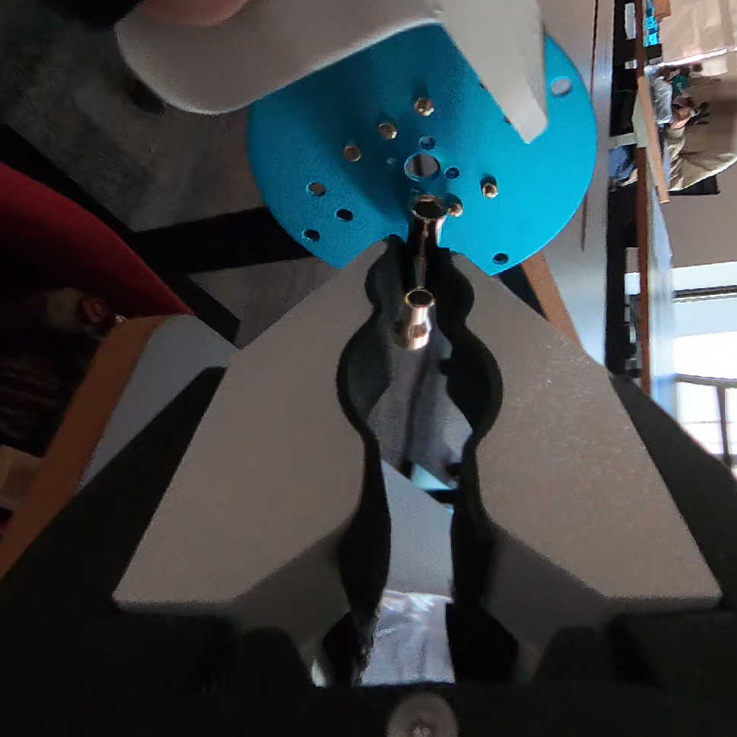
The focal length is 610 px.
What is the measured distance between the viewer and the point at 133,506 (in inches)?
3.14

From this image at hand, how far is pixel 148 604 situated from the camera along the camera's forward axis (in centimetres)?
7.0

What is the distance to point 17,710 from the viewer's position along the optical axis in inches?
2.46

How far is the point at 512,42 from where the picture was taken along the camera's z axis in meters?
0.097

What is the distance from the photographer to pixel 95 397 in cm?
28.8

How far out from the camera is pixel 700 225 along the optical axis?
12.563 ft

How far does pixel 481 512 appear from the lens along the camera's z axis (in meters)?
0.074

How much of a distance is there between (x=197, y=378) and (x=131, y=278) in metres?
0.832

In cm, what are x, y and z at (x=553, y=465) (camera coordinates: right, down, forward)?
(2.5, 1.2, 7.9)

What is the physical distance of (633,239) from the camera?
6.318ft

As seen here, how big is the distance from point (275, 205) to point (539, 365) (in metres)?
0.078

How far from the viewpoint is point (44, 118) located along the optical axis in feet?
3.267

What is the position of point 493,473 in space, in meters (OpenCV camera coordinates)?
(0.017, 0.013, 0.079)

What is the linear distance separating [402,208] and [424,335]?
31 mm

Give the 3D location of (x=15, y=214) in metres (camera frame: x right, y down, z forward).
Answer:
(-0.427, -0.195, 0.786)
